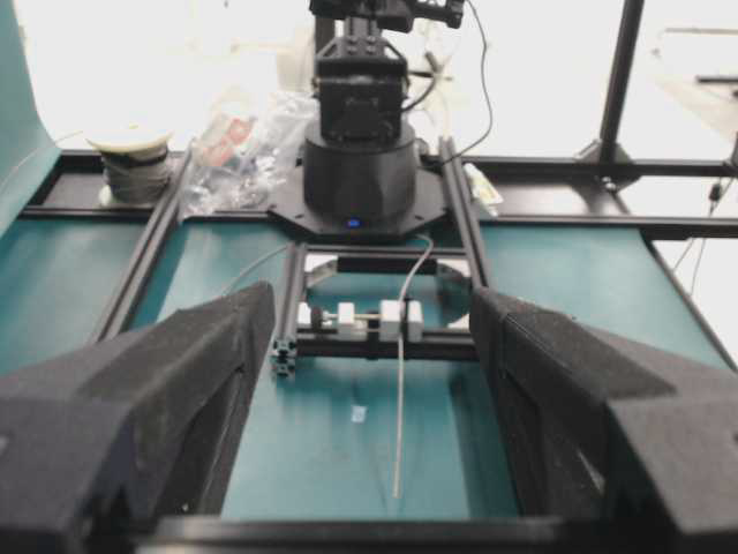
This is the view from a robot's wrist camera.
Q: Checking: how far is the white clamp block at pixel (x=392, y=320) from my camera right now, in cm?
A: roughly 57.1 centimetres
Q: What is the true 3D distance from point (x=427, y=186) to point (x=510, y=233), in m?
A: roughly 0.111 metres
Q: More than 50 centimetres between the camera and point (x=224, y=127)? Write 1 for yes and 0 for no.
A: 1
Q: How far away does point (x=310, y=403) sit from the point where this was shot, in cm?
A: roughly 56.3 centimetres
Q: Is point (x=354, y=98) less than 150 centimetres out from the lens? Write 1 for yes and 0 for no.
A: 1
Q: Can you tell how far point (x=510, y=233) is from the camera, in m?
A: roughly 0.812 metres
